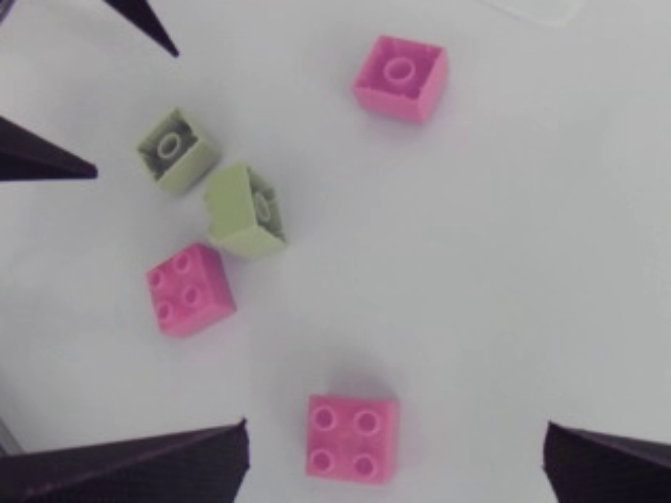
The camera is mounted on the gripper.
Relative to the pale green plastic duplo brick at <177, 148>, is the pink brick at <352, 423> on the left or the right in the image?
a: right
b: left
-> a
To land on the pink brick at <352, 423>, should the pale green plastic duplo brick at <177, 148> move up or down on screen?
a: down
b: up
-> a
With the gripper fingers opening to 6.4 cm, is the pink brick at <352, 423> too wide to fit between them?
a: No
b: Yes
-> a
